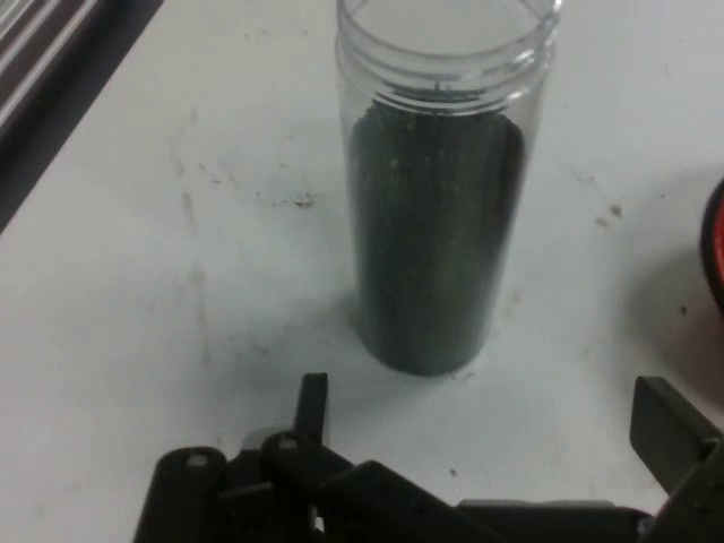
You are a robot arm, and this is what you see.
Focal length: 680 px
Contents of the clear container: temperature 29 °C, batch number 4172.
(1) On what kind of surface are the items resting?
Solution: They are resting on a white surface marked with smudges and small dark specks.
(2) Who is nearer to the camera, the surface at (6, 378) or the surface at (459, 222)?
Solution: surface at (459, 222)
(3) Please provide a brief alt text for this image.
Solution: Gripper near an open, dark-filled clear container
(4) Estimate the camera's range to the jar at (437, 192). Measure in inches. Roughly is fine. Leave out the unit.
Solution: 8
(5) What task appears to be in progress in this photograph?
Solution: A robotic gripper appears to be approaching an open clear container filled with dark material.
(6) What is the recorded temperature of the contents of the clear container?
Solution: 29 °C
